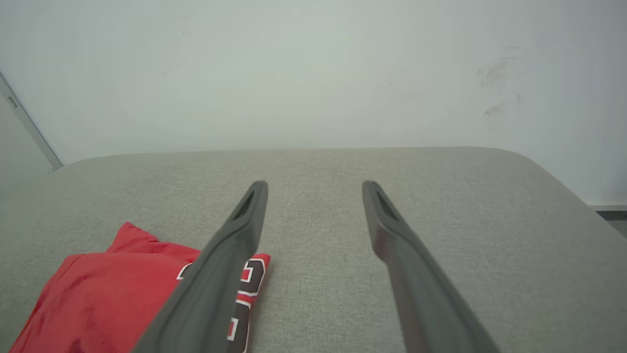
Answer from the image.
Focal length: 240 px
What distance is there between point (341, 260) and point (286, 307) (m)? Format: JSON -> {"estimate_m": 0.075}
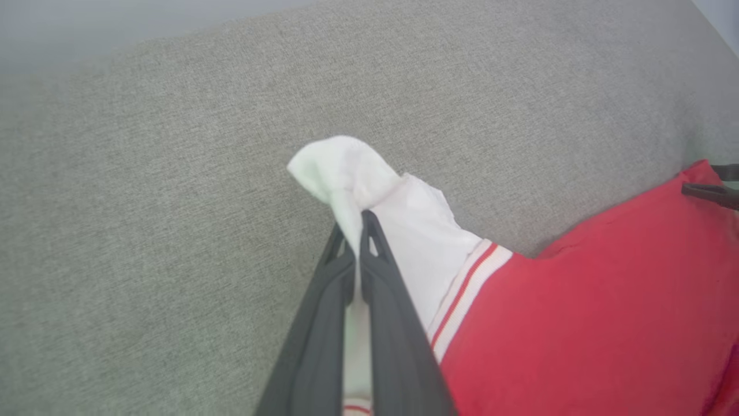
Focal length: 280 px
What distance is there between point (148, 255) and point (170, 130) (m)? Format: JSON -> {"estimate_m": 0.080}
